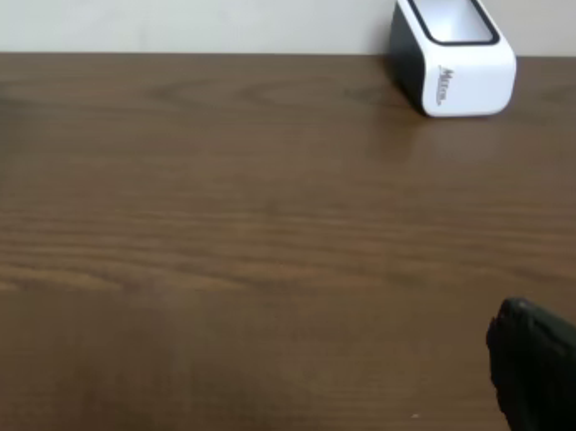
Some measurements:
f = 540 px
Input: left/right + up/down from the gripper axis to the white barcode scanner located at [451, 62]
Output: 19.8cm right / 7.6cm down
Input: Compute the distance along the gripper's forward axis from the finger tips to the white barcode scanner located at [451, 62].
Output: 38.5cm
